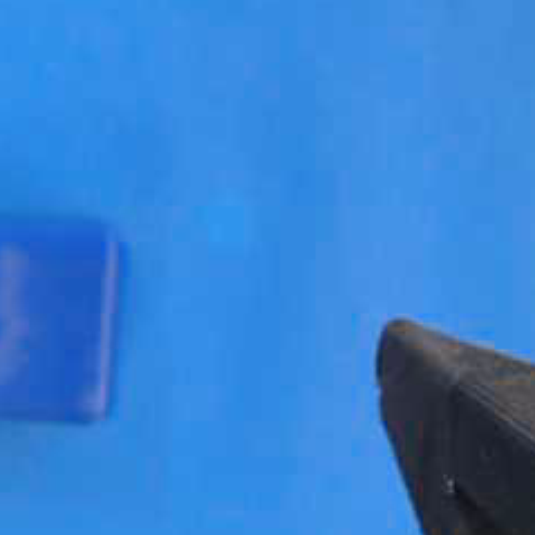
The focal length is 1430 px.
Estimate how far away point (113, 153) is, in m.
0.33
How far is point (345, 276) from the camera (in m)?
0.34
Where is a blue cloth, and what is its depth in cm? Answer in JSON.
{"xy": [316, 45], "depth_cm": 33.2}
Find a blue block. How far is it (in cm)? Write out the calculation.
Location: (25, 316)
Opposite edges: (22, 418), (30, 219)
Size in pixels = sqrt((30 - 22)^2 + (418 - 219)^2) = 199 px
True size ≈ 4.2 cm
Depth = focal length * true size / size in pixels = 1430 * 4.2 / 199 = 30.2 cm
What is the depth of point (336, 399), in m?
0.34
